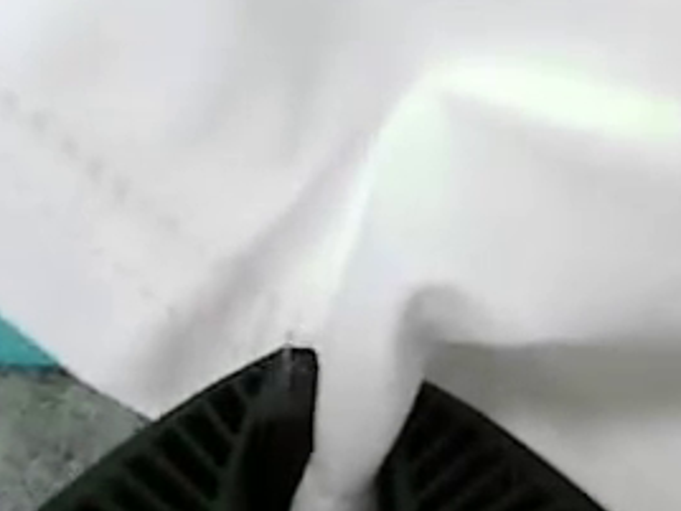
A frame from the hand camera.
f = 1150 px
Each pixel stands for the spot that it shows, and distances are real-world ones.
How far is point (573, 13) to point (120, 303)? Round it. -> 2 inches
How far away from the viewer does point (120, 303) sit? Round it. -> 5 inches
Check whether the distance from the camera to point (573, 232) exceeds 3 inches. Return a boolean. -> true
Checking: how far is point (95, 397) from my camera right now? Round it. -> 5 inches
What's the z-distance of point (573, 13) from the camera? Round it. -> 4 inches
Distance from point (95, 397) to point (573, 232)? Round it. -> 2 inches
